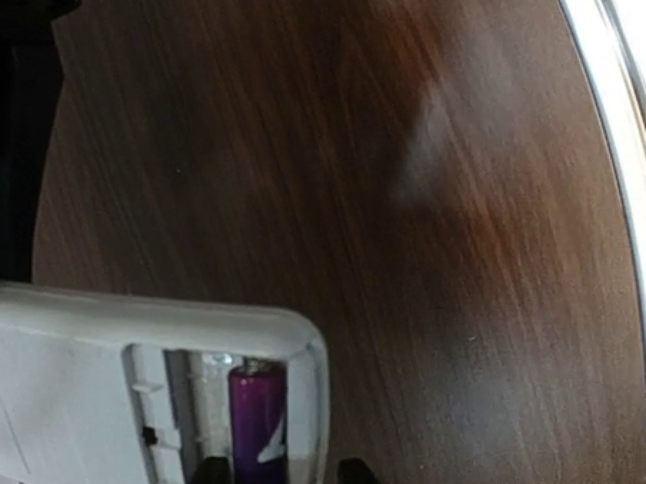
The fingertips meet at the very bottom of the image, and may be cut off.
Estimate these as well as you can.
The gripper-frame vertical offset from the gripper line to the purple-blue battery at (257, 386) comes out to 0.030 metres up.
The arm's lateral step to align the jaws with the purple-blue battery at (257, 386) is 0.005 metres left.
